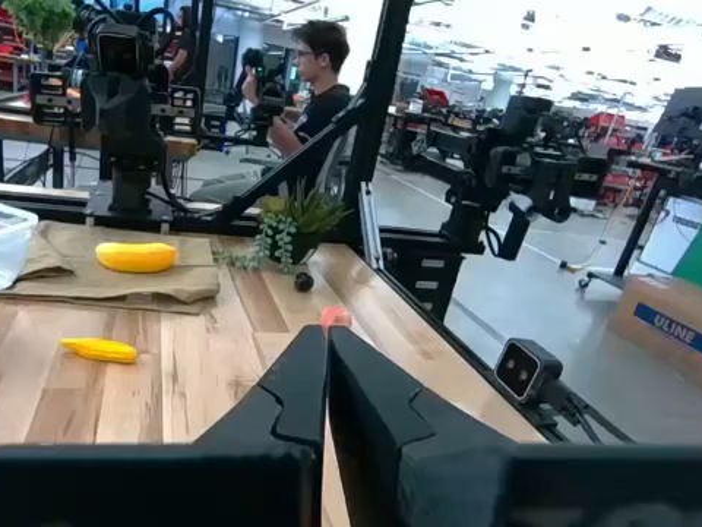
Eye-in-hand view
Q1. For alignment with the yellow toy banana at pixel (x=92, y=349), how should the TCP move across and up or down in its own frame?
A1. Left by 0.177 m, then down by 0.146 m

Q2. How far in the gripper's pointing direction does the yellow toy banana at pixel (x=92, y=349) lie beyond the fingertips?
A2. 0.255 m

